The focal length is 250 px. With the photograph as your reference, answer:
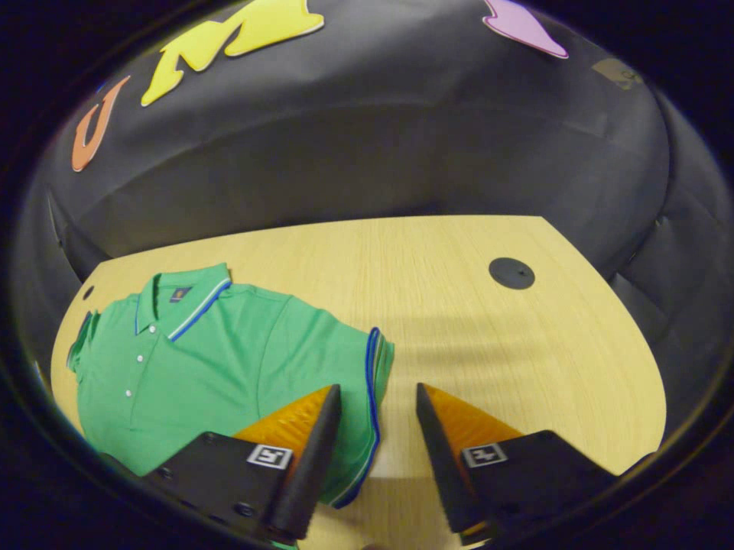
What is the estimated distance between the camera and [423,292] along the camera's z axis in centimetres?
22.6

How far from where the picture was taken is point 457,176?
304 mm

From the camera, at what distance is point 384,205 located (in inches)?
13.73

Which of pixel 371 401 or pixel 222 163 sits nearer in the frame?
pixel 371 401

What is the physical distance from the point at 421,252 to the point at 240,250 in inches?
9.99

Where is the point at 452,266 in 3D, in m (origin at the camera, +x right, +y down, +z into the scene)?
(0.091, -0.010, 0.250)

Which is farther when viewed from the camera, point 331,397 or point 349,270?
point 349,270

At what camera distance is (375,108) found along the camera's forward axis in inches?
9.26

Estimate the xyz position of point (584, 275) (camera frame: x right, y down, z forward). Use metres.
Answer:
(0.272, -0.002, 0.216)

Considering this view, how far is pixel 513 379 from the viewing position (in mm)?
143

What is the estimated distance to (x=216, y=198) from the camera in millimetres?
322

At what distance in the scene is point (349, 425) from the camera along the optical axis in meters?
0.13

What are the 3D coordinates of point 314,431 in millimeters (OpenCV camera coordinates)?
(-24, 78, 85)

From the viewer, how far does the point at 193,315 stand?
0.720ft

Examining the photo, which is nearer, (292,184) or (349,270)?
(349,270)

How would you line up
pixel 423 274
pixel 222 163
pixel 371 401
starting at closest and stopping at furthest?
pixel 371 401, pixel 423 274, pixel 222 163

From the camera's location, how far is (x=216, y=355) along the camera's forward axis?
0.18 metres

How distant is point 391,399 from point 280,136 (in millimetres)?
351

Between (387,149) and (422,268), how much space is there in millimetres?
184

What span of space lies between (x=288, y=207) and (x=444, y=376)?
32.7cm

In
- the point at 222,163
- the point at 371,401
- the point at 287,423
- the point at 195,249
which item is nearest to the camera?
the point at 287,423

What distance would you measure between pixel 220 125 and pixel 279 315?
0.31 metres

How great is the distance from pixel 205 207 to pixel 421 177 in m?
0.35
